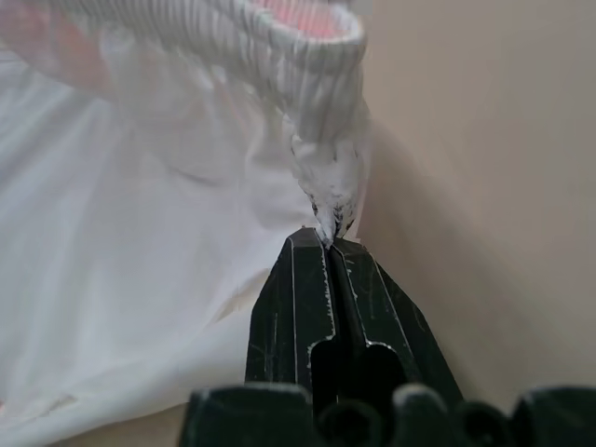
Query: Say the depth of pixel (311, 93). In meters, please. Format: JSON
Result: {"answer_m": 0.074}
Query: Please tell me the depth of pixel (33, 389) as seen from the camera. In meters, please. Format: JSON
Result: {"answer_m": 0.158}
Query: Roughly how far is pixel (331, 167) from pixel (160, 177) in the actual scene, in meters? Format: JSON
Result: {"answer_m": 0.116}
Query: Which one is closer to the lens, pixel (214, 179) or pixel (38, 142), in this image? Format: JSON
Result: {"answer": "pixel (214, 179)"}
